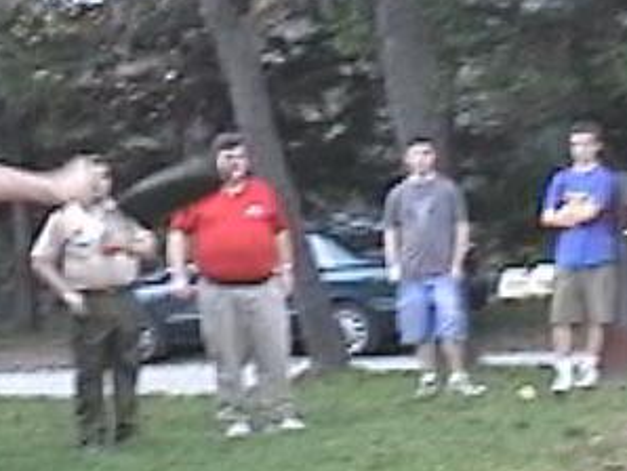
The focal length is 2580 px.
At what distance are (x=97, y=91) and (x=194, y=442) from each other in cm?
1829

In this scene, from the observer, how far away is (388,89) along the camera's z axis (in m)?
23.3

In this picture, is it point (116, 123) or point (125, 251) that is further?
point (116, 123)

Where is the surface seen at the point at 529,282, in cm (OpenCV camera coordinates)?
(295, 65, 3524)

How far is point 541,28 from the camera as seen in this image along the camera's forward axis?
94.2 feet

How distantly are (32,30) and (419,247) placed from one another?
11312 millimetres

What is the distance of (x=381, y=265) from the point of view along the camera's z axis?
27.3 m

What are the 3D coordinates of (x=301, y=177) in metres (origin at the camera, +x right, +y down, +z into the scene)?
(-0.15, -0.74, 32.95)

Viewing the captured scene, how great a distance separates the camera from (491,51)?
28.8 m

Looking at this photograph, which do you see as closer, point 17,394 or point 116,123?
point 17,394

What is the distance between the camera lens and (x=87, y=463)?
521 inches

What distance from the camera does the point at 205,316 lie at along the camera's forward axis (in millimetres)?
14300

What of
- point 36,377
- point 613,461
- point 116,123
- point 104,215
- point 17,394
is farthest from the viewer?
point 116,123

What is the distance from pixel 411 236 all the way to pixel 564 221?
95 cm

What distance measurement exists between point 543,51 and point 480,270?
3591 millimetres

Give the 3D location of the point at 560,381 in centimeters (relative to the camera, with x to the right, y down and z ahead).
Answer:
(151, 89, 1569)

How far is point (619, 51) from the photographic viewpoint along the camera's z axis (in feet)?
93.7

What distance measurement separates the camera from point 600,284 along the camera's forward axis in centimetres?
1586

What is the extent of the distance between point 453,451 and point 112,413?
8.82ft

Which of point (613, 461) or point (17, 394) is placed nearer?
point (613, 461)

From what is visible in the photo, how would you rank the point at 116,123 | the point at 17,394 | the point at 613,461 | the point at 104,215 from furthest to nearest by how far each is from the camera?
the point at 116,123
the point at 17,394
the point at 104,215
the point at 613,461

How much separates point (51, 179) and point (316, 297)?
16.7 meters

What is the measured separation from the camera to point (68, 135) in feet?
106
